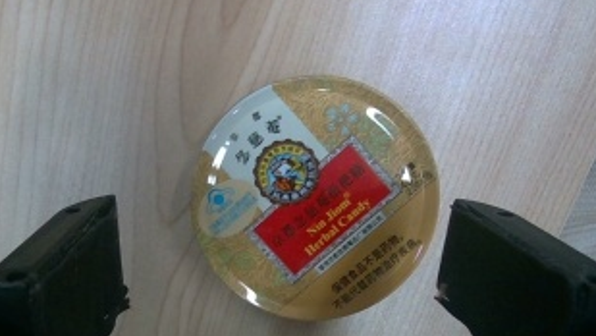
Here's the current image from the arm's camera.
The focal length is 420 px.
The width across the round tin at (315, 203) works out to 6.8 centimetres.
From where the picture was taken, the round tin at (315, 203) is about 11.8 centimetres away.
